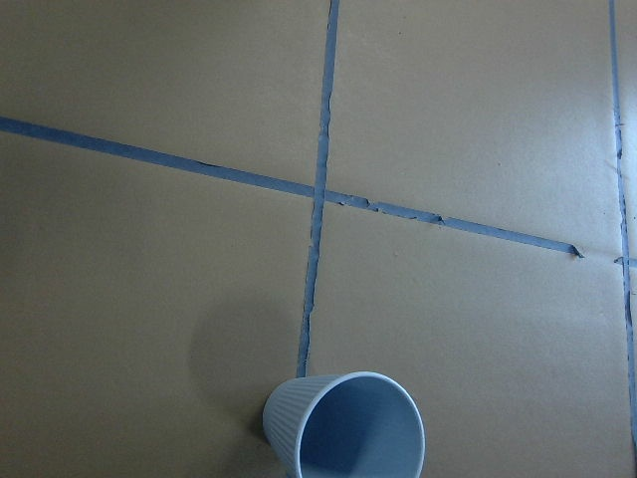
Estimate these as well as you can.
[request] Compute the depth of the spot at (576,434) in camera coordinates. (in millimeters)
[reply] about 469 mm
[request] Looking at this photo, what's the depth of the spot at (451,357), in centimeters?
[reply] about 42.5 cm
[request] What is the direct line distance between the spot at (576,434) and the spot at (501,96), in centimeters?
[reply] about 36.4 cm
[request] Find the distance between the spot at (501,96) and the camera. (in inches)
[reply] about 20.0 in
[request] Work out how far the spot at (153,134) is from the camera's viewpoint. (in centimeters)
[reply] about 35.4 cm
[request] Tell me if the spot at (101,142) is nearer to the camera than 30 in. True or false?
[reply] true
